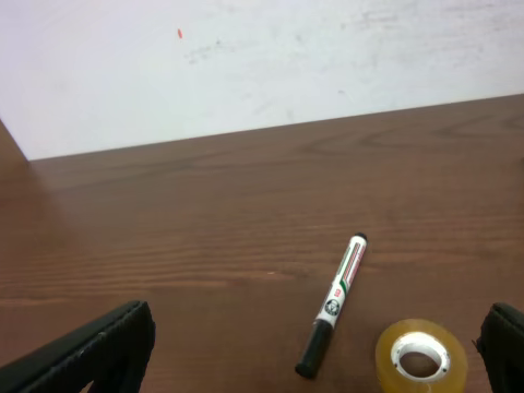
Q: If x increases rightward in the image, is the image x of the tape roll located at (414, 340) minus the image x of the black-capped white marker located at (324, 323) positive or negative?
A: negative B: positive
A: B
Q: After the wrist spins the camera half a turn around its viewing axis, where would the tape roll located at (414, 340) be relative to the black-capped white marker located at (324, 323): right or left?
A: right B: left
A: B
